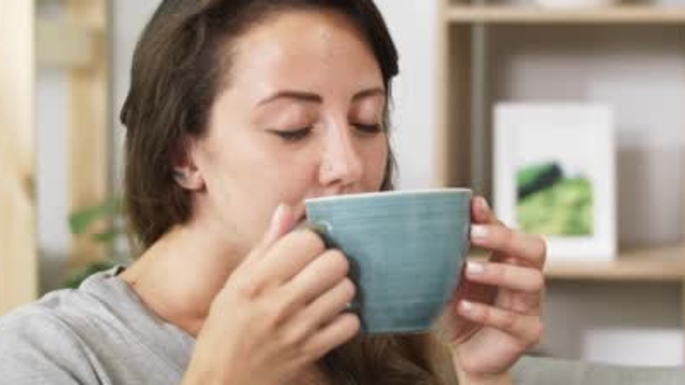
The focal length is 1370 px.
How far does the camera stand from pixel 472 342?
47.7 inches

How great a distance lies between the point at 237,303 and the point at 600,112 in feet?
5.45

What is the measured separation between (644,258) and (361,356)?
1221 mm

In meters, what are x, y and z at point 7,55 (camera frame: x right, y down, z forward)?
(-0.63, -0.26, 2.60)

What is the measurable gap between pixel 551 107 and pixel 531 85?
0.80 feet

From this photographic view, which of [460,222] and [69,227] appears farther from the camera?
[69,227]

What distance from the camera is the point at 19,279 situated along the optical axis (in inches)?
103

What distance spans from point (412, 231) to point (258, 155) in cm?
28

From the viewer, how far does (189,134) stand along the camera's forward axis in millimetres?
1216

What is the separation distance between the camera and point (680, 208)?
107 inches

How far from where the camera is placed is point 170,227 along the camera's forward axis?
1323 mm

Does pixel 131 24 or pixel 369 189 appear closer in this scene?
pixel 369 189

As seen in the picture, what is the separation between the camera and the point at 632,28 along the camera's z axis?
270 cm

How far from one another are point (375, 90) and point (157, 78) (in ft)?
0.68

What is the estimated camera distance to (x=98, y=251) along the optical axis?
9.61 feet

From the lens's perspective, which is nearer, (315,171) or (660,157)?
(315,171)

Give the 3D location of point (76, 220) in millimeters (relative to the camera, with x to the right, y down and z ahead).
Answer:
(-519, 55, 2690)

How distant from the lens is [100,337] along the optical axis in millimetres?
1198

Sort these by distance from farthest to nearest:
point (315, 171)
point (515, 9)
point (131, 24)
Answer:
point (131, 24), point (515, 9), point (315, 171)

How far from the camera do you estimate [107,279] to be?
50.5 inches

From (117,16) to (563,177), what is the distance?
3.43 feet

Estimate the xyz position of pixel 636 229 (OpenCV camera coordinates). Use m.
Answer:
(0.59, 0.07, 2.72)

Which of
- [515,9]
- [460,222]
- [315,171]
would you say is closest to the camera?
[460,222]
